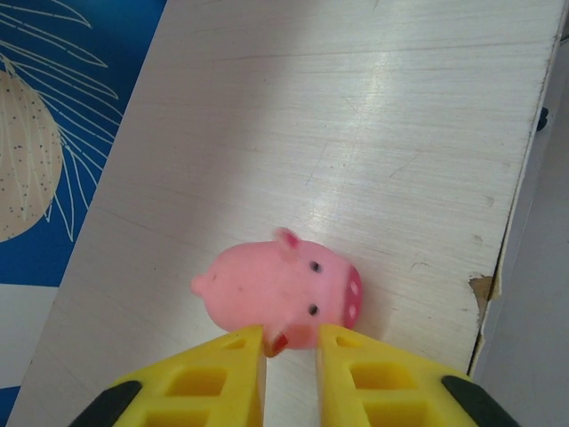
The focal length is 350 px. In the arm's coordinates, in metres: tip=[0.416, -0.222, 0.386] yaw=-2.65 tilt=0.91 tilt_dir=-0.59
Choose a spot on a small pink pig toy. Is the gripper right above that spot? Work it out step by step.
Small pink pig toy: at (287, 285)
Spot straight below the gripper: (290, 343)
Gap right in the image: about 0.004 m
Gap up in the image: about 0.015 m
Image right, in the arm's axes = (cos(yaw), sin(yaw)) = (cos(-2.65), sin(-2.65)) = (-0.882, -0.472)
Image up, in the arm's axes = (-sin(yaw), cos(yaw)) = (0.472, -0.882)
Move = gap right * image right + gap up * image up = 0.004 * (-0.882, -0.472) + 0.015 * (0.472, -0.882) = (0.004, -0.015) m
New position = tip + move = (0.416, -0.222) + (0.004, -0.015) = (0.420, -0.237) m
Length of the move = sqrt(0.004^2 + (-0.015)^2) = 0.016 m
Lined up (within 0.02 m)? 0.016 < 0.02, so yes
